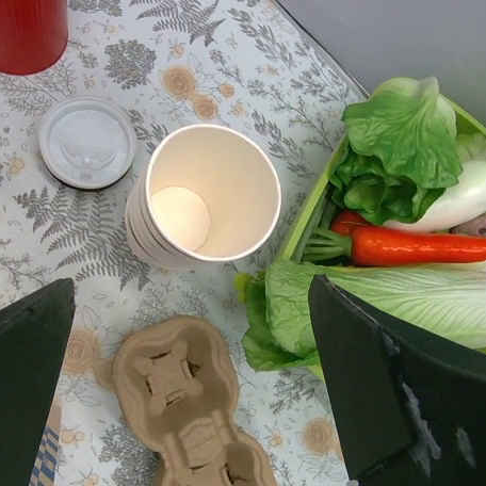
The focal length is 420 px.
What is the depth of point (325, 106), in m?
0.535
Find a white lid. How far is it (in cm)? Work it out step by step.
Location: (86, 136)
Opposite edges: (39, 143), (135, 143)
Apparent size = 135 - 39 = 96 px
Actual size ≈ 9.0 cm
Depth = focal length * actual size / apparent size = 420 * 9.0 / 96 = 39.4 cm
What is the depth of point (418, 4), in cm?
44.9
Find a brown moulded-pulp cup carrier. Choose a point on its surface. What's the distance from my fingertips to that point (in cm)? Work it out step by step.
Where the fingertips would meet: pixel (191, 288), depth ≈ 14.9 cm
Brown moulded-pulp cup carrier: pixel (177, 387), depth ≈ 40.6 cm
Ahead = object depth - fingertip depth = 40.6 - 14.9 = 25.7 cm
Right of the fingertips ≈ -1.6 cm
Down from the fingertips ≈ 12.9 cm
Distance = sqrt(ahead^2 + right^2 + down^2) = sqrt(25.7^2 + (-1.6)^2 + 12.9^2) = 28.8 cm
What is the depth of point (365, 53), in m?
0.531
